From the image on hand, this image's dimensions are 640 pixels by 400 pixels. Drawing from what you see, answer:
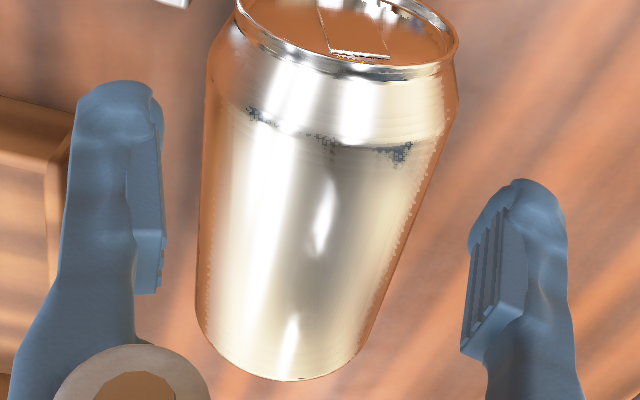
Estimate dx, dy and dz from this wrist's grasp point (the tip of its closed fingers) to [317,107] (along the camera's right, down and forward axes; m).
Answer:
(-0.002, -0.013, -0.009)

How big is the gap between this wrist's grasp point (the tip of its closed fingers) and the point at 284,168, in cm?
1.0

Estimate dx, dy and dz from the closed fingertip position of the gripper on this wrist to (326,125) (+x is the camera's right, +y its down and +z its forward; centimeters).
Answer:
(-0.1, -0.9, -0.9)

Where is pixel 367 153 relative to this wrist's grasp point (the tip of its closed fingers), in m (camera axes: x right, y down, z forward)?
(0.008, -0.003, -0.005)

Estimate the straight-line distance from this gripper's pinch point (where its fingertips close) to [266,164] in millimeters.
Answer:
14

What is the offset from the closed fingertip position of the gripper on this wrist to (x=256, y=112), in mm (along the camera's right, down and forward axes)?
(-16, -12, -6)

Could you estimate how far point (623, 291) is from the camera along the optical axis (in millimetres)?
239

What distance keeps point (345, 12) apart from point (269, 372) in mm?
111

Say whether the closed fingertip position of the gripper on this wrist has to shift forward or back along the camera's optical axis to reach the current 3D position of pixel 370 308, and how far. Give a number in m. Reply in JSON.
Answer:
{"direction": "forward", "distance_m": 0.043}

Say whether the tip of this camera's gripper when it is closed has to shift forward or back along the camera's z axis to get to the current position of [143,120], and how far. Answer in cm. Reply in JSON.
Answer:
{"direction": "back", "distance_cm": 2.2}

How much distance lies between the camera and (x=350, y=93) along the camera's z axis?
4.44 inches

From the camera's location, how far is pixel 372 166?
0.121 metres

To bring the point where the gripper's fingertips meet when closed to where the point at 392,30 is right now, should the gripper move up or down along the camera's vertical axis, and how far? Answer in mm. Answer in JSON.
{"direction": "up", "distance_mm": 35}

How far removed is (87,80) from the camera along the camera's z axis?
0.180 metres

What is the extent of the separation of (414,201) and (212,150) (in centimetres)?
5.3

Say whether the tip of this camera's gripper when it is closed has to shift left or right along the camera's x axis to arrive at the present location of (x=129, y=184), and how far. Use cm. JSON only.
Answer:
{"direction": "left", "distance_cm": 3.4}

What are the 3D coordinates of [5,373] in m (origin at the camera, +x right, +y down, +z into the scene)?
(-0.167, 0.092, 0.287)

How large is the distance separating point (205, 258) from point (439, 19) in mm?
94

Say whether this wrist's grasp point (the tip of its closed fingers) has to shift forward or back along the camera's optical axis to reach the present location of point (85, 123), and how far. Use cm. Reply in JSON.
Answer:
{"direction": "back", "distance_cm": 2.6}

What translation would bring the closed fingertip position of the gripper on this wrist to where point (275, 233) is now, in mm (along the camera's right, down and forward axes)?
(-13, 15, 11)
